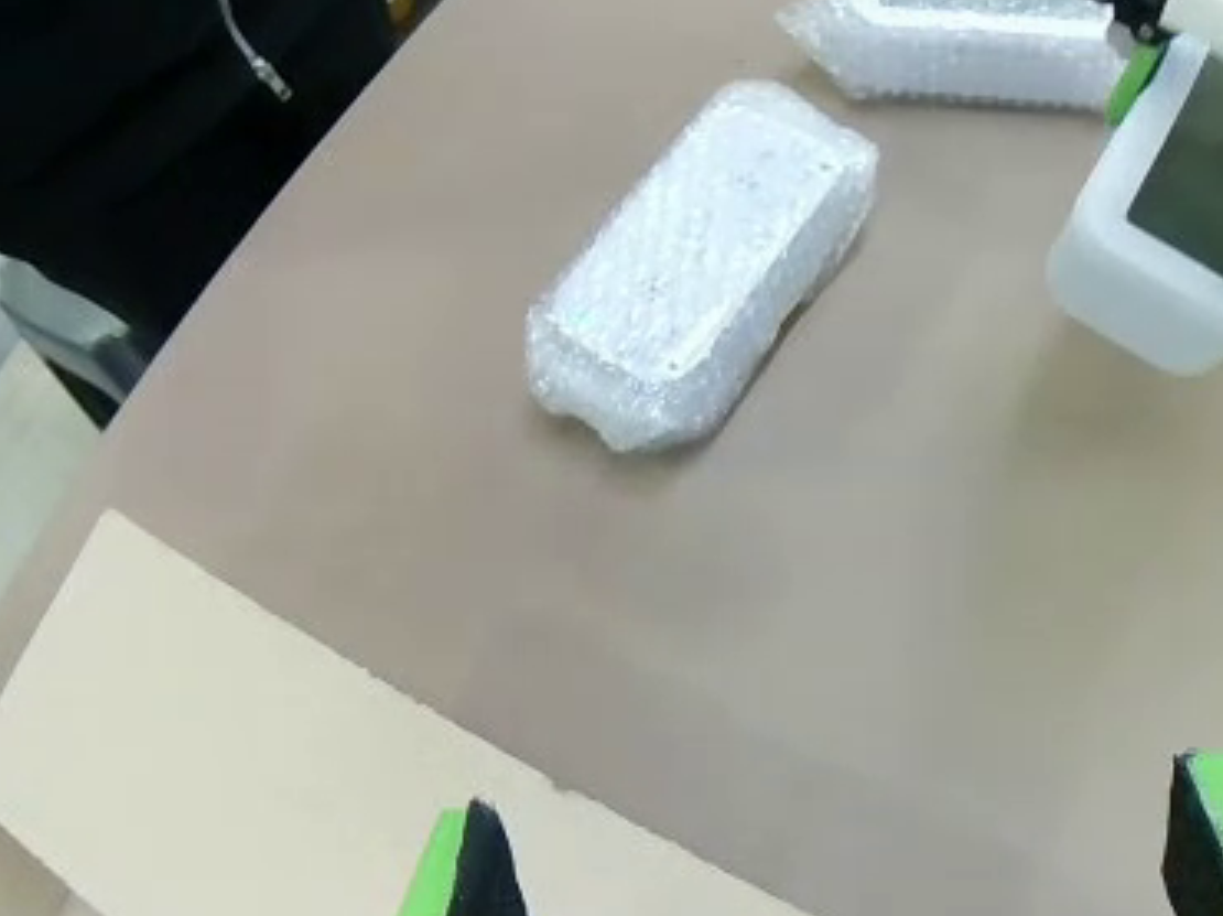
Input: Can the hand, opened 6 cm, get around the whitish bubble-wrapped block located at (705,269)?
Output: No
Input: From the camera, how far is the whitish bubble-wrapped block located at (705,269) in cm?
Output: 48.0
